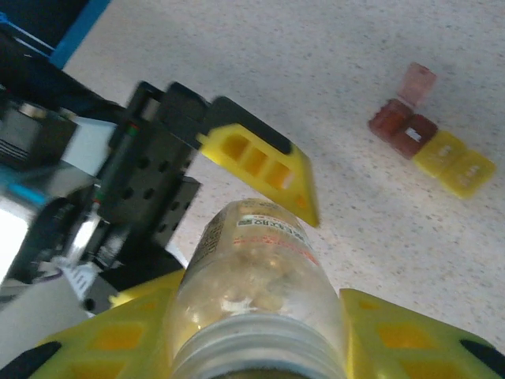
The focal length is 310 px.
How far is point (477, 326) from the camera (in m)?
0.270
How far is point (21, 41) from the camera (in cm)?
56.6
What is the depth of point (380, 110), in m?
0.314
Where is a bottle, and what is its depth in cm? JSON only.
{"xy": [255, 313], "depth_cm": 6.7}
